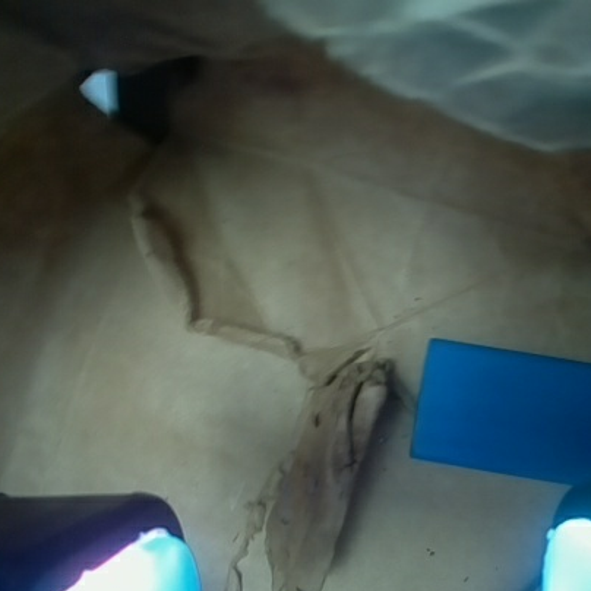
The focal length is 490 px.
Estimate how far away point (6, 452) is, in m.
0.128
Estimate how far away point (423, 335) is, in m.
0.131
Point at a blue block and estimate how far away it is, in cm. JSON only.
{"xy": [541, 417], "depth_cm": 11.1}
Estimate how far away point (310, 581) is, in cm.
10.9
